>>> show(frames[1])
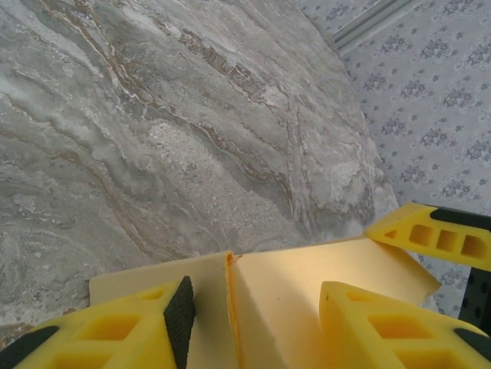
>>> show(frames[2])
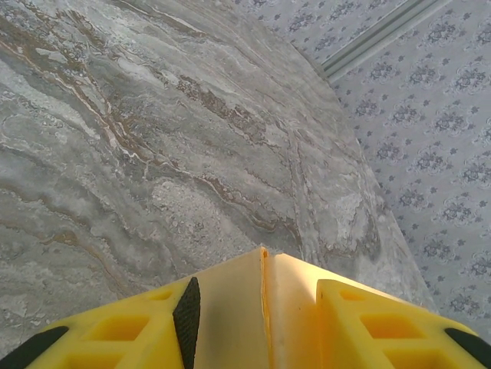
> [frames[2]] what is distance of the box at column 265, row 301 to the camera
roughly 8.3cm
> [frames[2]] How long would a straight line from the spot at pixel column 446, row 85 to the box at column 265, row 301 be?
roughly 69.5cm
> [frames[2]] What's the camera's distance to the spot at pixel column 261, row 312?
roughly 8.1cm
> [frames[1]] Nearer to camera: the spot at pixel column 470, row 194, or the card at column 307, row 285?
the card at column 307, row 285
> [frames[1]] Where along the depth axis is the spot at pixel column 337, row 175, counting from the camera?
roughly 43.1cm
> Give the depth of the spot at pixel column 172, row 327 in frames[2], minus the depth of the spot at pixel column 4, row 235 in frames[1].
-6.4cm
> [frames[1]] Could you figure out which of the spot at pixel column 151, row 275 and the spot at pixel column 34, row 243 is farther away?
the spot at pixel column 34, row 243
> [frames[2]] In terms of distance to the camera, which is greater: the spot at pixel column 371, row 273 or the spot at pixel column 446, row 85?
the spot at pixel column 446, row 85
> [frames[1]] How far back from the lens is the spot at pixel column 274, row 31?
roughly 44.0cm
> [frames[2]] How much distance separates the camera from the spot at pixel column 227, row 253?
roughly 22.1cm
